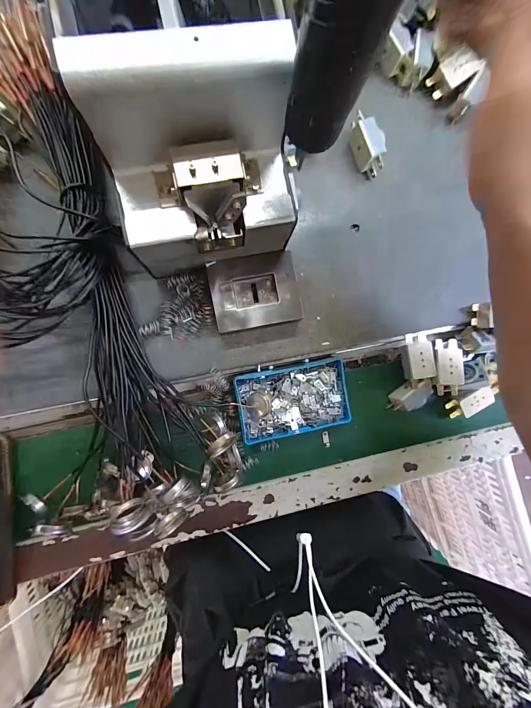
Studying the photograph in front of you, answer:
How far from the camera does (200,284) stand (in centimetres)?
28.7

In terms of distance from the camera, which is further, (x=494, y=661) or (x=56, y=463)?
(x=56, y=463)

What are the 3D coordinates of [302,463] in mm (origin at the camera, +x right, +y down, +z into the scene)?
(41, 123, 347)

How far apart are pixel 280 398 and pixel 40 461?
0.829 ft

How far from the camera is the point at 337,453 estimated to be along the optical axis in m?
0.345

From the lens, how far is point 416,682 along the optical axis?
0.190 m

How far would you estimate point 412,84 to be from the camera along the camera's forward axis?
1.047ft

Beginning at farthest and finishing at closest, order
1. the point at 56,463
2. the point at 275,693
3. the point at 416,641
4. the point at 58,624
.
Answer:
the point at 58,624 > the point at 56,463 > the point at 416,641 > the point at 275,693

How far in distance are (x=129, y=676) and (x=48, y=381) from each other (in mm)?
873

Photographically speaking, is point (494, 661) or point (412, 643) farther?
point (412, 643)

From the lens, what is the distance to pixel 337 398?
1.069ft

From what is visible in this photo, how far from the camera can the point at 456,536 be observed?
2.479ft

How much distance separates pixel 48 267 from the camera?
0.239m

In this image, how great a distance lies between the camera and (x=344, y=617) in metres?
0.248

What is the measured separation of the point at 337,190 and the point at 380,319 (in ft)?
0.467

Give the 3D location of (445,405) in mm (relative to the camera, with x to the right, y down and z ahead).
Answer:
(204, 59, 348)

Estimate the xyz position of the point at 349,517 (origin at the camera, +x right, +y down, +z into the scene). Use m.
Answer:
(0.100, 0.195, 0.364)

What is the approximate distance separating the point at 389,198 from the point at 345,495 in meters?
0.326

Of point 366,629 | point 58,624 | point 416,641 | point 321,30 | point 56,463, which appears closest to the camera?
point 321,30

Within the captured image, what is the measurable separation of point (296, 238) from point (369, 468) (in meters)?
0.265

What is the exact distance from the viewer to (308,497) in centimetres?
33.9

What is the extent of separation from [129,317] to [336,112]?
224mm

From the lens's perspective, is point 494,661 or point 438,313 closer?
point 494,661
